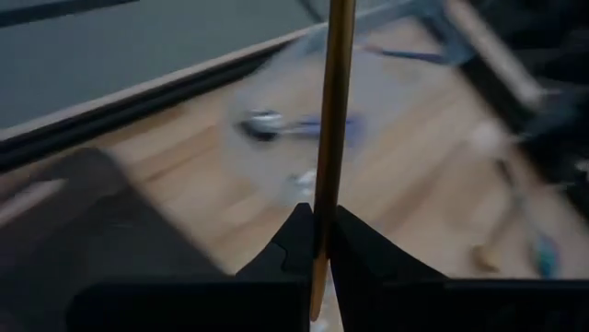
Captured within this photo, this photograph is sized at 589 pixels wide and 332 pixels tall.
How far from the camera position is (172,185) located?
30.4 cm

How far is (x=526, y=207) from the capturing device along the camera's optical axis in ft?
1.621

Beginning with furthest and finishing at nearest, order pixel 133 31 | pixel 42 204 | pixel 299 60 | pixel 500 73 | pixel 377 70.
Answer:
pixel 133 31, pixel 500 73, pixel 377 70, pixel 299 60, pixel 42 204

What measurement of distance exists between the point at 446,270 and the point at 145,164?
1.276 ft

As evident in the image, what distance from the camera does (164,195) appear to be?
0.977 feet

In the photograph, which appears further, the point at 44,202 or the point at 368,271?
the point at 44,202

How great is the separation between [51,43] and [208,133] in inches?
49.46

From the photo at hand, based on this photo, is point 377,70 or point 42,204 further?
point 377,70

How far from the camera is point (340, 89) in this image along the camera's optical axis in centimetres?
8.4

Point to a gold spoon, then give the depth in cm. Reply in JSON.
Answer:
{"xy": [329, 138], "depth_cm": 8.8}

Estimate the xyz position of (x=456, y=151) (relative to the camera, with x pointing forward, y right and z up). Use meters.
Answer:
(0.481, 0.259, 0.027)

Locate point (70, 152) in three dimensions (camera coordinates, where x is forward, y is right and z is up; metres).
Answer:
(0.278, -0.213, 0.015)

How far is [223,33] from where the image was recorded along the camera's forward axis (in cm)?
147.2

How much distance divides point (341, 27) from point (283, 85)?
1.087ft

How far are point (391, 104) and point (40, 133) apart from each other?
43.3cm

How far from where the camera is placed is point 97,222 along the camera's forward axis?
0.876 ft

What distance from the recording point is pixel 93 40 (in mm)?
1217

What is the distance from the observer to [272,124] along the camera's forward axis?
1.177 feet
